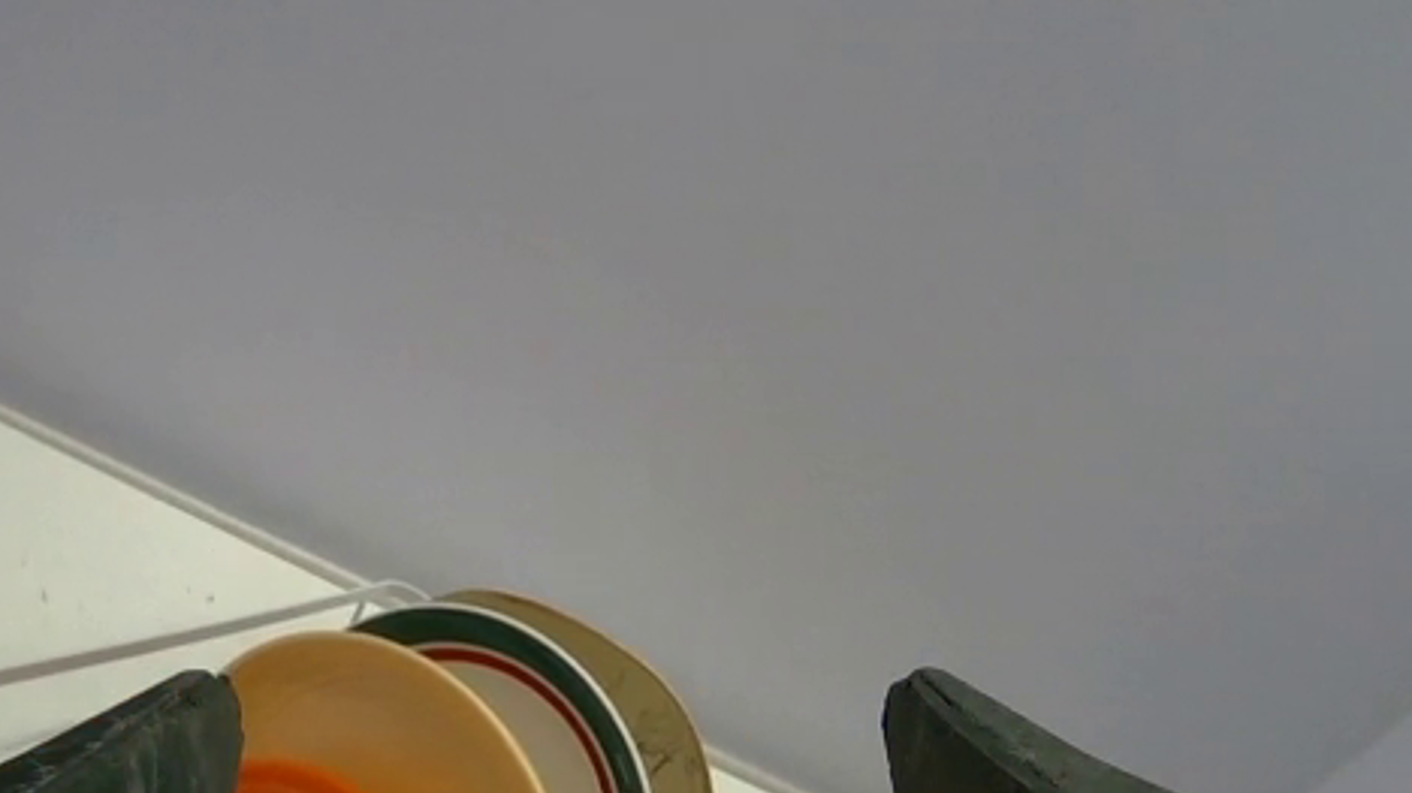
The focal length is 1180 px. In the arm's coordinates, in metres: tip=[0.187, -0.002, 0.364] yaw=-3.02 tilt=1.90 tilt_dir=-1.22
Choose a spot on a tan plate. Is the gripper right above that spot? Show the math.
Tan plate: at (354, 707)
Going straight down, the gripper lands: below the picture
Gap right in the picture ≈ 0.018 m
Gap up in the picture ≈ 0.240 m
Picture right, in the arm's axes = (cos(yaw), sin(yaw)) = (cos(-3.02), sin(-3.02)) = (-0.993, -0.121)
Picture up, in the arm's axes = (-sin(yaw), cos(yaw)) = (0.121, -0.993)
Move = gap right * picture right + gap up * picture up = 0.018 * (-0.993, -0.121) + 0.240 * (0.121, -0.993) = (0.011, -0.240) m
Target = tip + move = (0.187, -0.002) + (0.011, -0.240) = (0.198, -0.242) m
Distance to move = sqrt(0.011^2 + (-0.240)^2) = 0.240 m
Lined up (within 0.02 m)? 0.240 >= 0.02, so no
